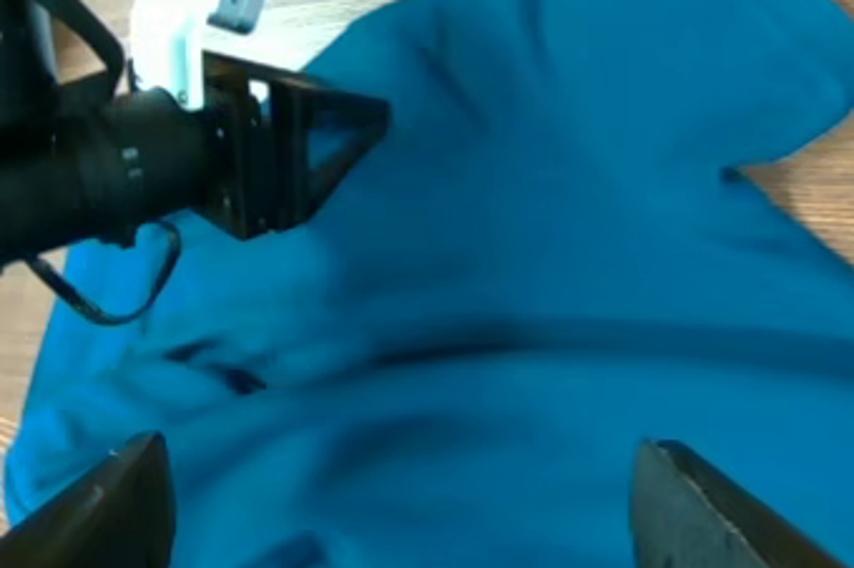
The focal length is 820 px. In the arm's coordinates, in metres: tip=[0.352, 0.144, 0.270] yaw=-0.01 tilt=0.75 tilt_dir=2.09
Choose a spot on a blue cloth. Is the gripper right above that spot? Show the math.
Blue cloth: pixel (546, 300)
Going straight down, the gripper lands at: (705, 379)
Error right in the image ≈ -0.069 m
Error up in the image ≈ 0.034 m
Image right, in the arm's axes = (cos(yaw), sin(yaw)) = (cos(-0.01), sin(-0.01)) = (1.000, -0.010)
Image up, in the arm's axes = (-sin(yaw), cos(yaw)) = (0.010, 1.000)
Move = error right · image right + error up · image up = -0.069 · (1.000, -0.010) + 0.034 · (0.010, 1.000) = (-0.069, 0.035) m
Goal = tip + move = (0.352, 0.144) + (-0.069, 0.035) = (0.283, 0.179) m
Length of the move = √((-0.069)² + 0.035²) = 0.077 m
Lined up (within 0.02 m)? 0.077 ≥ 0.02, so no
